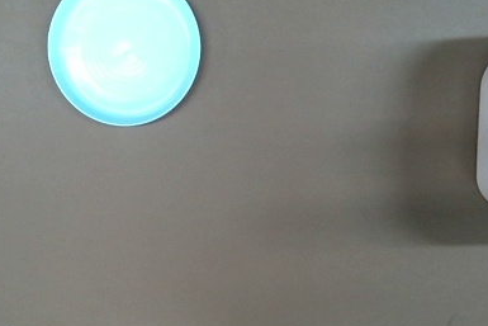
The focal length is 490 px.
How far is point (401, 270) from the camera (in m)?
0.636
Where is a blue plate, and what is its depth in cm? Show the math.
Location: (124, 42)
Endpoints: (48, 46), (199, 46)
Apparent size = 199 - 48 = 151 px
Physical size ≈ 18.4 cm
Distance = focal length · physical size / apparent size = 490 · 18.4 / 151 = 59.7 cm
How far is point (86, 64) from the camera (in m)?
0.607
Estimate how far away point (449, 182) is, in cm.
61.5
